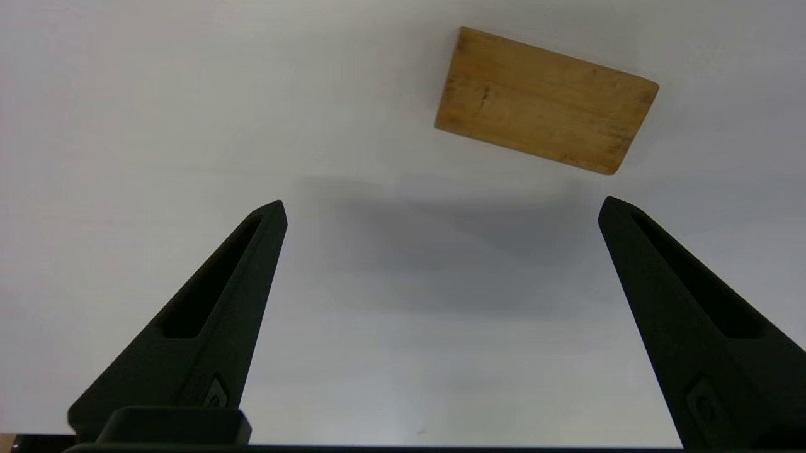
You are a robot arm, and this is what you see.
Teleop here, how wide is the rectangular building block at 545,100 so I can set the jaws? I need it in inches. About 1.3 in.
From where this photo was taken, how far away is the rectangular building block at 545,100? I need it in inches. Approximately 5.3 in.
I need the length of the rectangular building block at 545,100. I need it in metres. Approximately 0.066 m.
